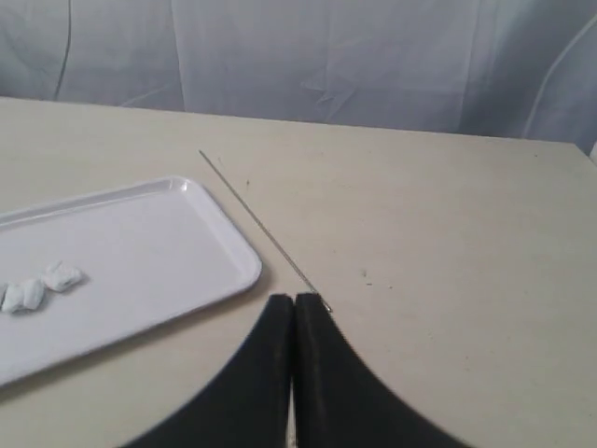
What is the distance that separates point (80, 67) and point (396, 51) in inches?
20.77

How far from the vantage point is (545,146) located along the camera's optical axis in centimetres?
63.4

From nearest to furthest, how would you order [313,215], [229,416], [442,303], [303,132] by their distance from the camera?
[229,416]
[442,303]
[313,215]
[303,132]

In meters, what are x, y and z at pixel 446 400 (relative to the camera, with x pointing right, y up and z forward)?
(0.097, -0.128, 0.303)

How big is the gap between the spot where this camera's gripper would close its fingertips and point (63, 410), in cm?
23.8

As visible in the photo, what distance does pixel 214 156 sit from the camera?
0.566 m

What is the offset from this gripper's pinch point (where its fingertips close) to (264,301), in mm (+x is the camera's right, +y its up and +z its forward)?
(-26, -45, 248)

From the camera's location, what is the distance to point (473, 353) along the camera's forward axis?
1.103ft

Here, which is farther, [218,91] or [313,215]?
[218,91]

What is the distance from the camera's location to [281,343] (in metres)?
0.090

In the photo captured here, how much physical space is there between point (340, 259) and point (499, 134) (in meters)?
0.475

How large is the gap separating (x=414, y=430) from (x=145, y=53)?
31.25 inches

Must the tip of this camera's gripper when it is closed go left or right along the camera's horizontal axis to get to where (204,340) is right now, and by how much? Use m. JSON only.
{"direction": "left", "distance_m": 0.066}

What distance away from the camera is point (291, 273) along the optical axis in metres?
0.397

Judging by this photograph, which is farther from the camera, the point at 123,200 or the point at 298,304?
the point at 123,200

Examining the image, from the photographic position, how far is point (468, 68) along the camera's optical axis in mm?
703

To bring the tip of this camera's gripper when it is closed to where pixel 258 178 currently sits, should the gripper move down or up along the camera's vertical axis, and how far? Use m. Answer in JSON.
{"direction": "up", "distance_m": 0.062}

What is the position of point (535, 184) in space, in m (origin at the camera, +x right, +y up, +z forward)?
(0.281, 0.025, 0.546)

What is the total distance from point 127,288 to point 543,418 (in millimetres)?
311

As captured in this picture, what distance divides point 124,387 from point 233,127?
406 millimetres

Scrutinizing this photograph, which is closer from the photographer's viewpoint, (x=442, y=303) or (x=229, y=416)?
(x=229, y=416)

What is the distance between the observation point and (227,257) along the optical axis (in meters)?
0.409

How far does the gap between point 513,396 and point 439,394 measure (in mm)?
49

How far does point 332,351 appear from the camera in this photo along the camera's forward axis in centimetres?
8.8

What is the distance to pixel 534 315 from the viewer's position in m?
0.370

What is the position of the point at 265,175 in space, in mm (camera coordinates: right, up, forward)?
(-37, 35, 534)

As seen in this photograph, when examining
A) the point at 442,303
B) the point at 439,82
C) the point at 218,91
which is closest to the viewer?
the point at 442,303
